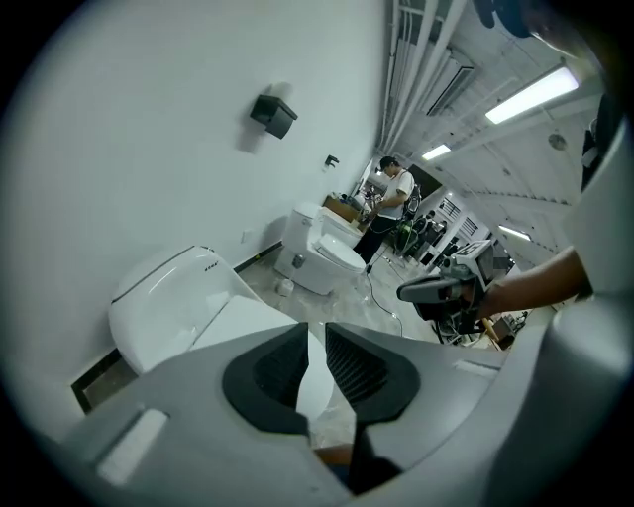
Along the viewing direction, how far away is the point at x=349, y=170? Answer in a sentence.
The point at x=349, y=170 appears at a camera distance of 2.63 m.
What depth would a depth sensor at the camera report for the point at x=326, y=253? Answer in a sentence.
Relative to the camera, the point at x=326, y=253 sits at a depth of 1.14 m.
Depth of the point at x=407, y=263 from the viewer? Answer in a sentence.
Looking through the camera, the point at x=407, y=263 is about 3.87 m away.
